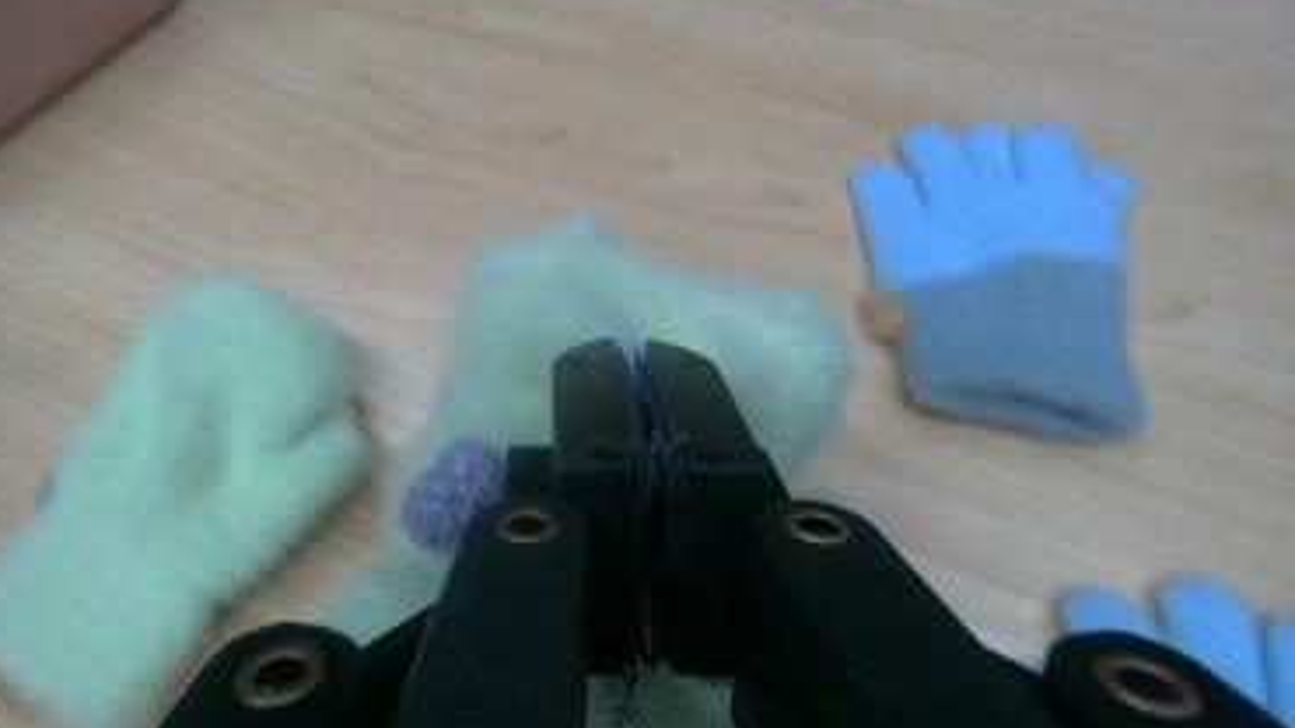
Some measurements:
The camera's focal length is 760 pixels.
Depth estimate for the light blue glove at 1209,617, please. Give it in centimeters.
17.2 centimeters
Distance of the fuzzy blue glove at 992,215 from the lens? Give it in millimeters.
242 millimeters
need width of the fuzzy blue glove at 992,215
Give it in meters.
0.071 meters
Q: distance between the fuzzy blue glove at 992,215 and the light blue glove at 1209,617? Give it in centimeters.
12.7 centimeters
